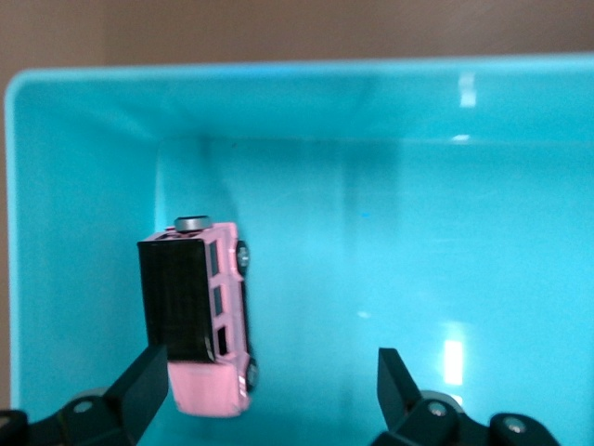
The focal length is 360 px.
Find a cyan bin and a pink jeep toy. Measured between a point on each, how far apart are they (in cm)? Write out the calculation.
Cyan bin: at (83, 111), depth ≈ 18.0 cm
Pink jeep toy: at (200, 316), depth ≈ 19.6 cm
Gap in the image plane ≈ 12.0 cm
Depth gap = 19.6 - 18.0 = 1.6 cm
Distance = √(gap in the image plane² + depth gap²) = √(12.0² + 1.6²) = 12.1 cm
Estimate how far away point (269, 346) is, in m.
0.247
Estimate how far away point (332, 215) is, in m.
0.232
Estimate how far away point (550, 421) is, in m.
0.215
